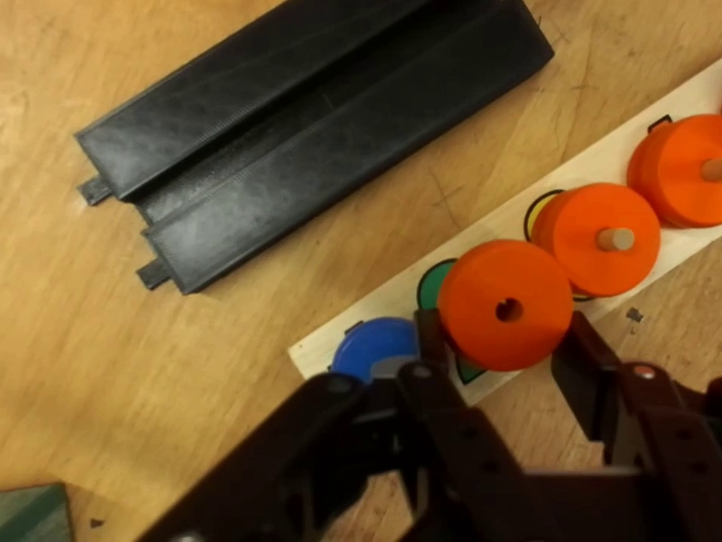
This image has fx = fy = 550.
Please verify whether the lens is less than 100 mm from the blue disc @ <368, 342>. no
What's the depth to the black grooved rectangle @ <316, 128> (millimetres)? 185 mm
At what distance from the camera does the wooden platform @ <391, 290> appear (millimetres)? 191 mm
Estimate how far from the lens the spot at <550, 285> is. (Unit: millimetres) 149 mm
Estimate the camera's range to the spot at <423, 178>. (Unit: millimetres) 199 mm
